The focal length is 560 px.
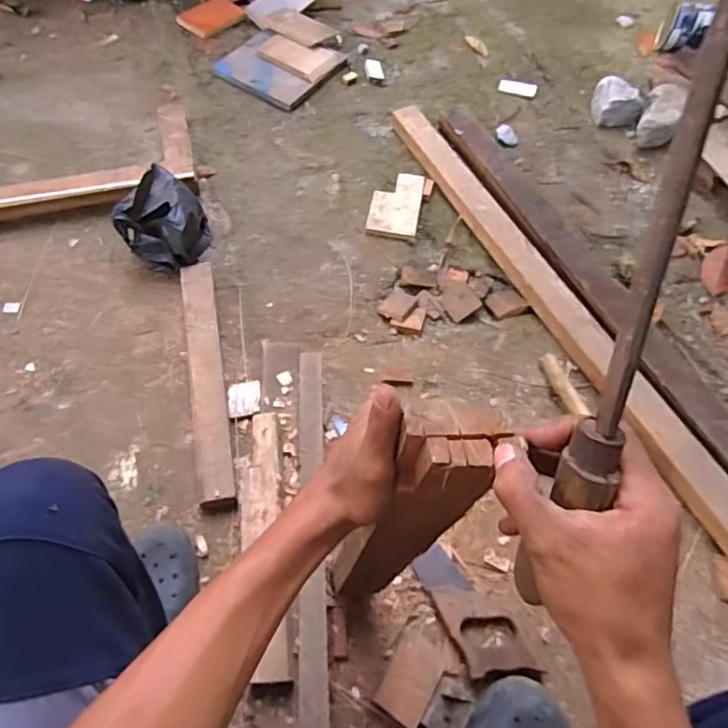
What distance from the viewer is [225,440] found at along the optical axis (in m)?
0.876

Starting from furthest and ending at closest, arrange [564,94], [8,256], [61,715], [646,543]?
[564,94]
[8,256]
[61,715]
[646,543]

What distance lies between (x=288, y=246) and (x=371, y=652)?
2.388 feet

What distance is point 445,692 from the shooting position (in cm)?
75.9

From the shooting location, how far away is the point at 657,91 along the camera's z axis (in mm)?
1305

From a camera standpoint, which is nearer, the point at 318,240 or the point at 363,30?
the point at 318,240

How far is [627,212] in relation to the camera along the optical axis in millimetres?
1239

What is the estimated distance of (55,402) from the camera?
0.934 metres

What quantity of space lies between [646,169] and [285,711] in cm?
124.2

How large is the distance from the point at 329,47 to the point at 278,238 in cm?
64.0

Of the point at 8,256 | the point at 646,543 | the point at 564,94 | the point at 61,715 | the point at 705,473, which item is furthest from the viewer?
the point at 564,94

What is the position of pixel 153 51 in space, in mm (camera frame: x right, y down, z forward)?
(-567, -843, 1383)

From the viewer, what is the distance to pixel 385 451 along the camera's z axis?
361 mm

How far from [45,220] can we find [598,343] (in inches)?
43.42

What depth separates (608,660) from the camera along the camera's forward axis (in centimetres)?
29.9

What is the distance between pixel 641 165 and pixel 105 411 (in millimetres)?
1221

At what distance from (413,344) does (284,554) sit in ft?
2.326

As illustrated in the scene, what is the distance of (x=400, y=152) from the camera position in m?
1.270

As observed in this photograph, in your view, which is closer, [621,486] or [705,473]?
[621,486]

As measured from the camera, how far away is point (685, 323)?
1109 mm

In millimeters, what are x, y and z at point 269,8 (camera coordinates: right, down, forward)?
(-259, -961, 1420)

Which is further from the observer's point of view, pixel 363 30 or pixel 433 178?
pixel 363 30

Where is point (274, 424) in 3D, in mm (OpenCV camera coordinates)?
(-143, 90, 865)
